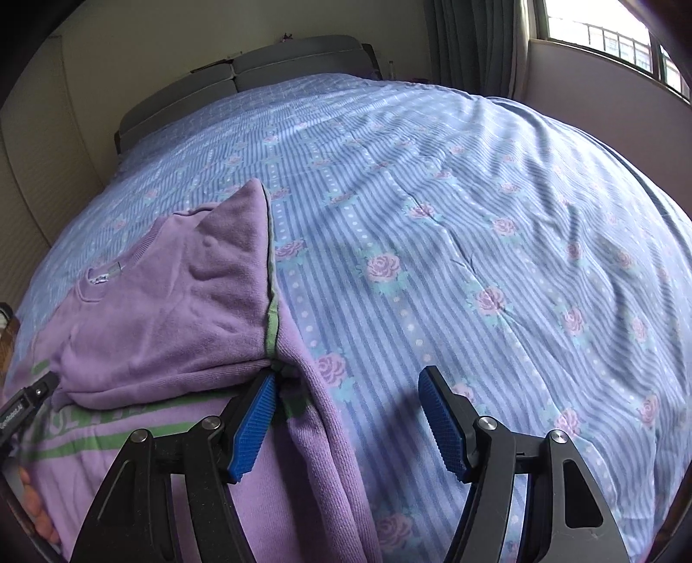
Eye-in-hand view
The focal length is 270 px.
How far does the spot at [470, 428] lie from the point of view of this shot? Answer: Estimated at 0.071 m.
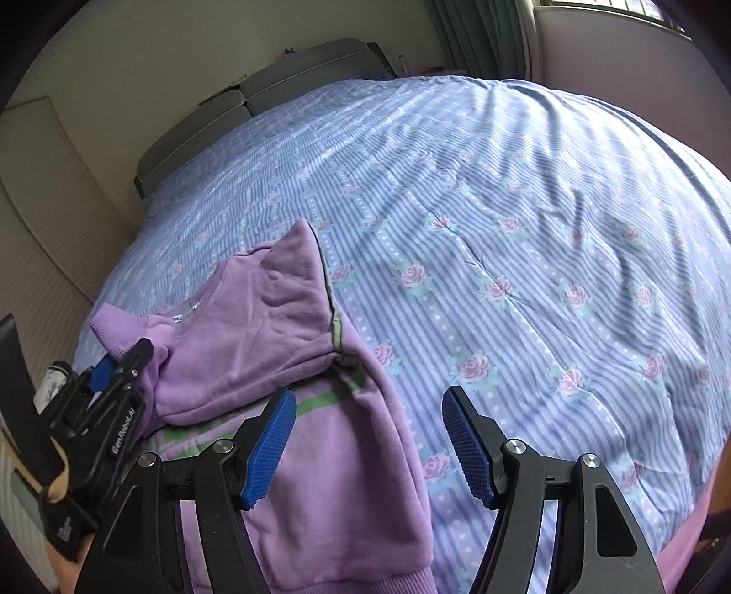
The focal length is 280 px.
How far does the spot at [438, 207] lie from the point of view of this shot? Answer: Estimated at 0.260 m.
